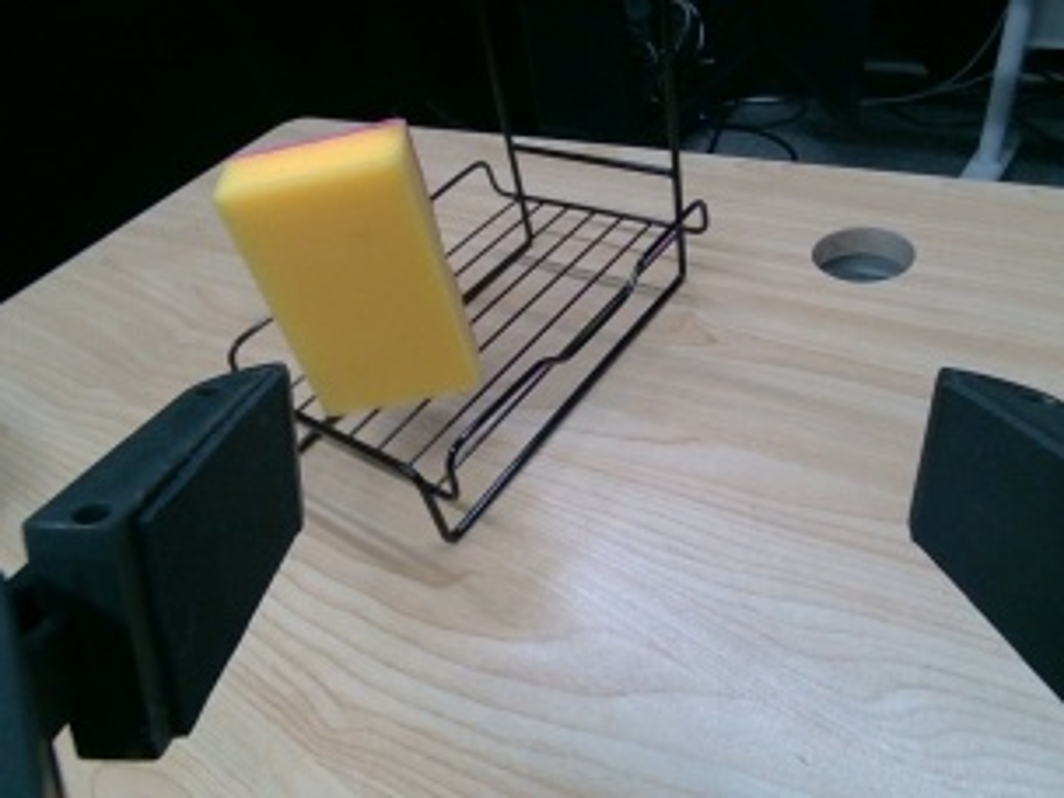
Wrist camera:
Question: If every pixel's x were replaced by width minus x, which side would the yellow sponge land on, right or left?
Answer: right

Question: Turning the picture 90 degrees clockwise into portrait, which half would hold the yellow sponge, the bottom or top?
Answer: top

